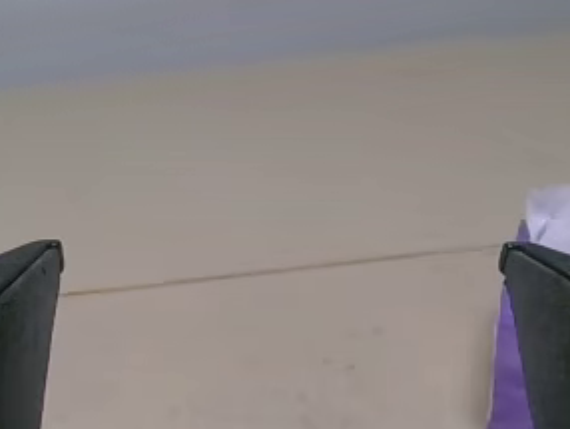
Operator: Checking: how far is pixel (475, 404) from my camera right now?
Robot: around 35.5 centimetres
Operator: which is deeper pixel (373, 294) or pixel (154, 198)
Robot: pixel (154, 198)
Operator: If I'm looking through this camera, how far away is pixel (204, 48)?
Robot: around 148.9 centimetres
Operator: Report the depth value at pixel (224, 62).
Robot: around 150.3 centimetres
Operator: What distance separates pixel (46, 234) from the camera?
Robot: around 56.9 centimetres
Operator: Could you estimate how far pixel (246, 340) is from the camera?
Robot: around 41.8 centimetres
